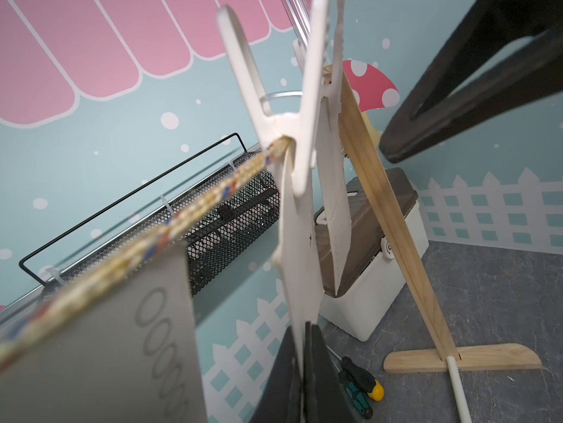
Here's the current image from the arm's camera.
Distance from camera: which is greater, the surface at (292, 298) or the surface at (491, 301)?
The surface at (491, 301) is deeper.
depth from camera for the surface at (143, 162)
Approximately 45.6 centimetres.
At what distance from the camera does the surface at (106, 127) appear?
It's roughly 43.0 centimetres from the lens.
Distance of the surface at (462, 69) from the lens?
Around 8.2 centimetres.
